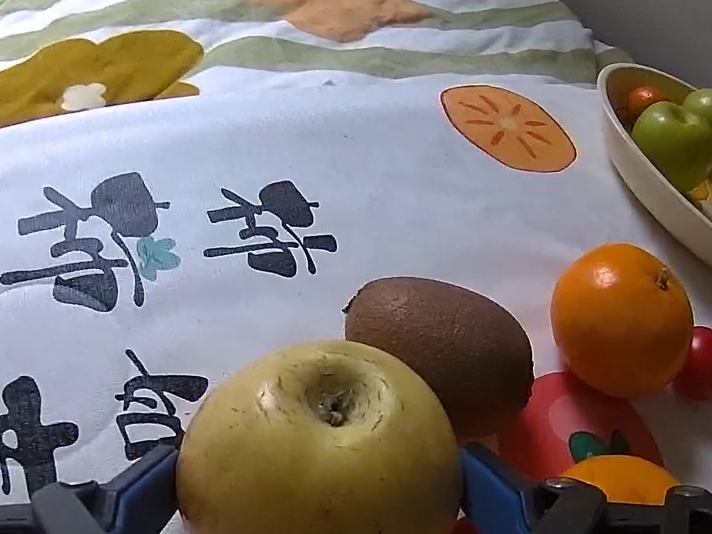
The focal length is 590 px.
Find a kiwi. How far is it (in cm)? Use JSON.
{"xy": [439, 349], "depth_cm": 17.3}
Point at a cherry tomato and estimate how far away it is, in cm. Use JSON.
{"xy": [705, 363], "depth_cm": 20.7}
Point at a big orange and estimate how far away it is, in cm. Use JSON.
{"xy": [623, 318], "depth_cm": 18.5}
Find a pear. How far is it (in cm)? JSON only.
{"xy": [318, 474], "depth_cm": 11.0}
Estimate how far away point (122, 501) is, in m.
0.105
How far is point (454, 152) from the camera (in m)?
0.283
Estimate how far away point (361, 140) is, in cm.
27.4
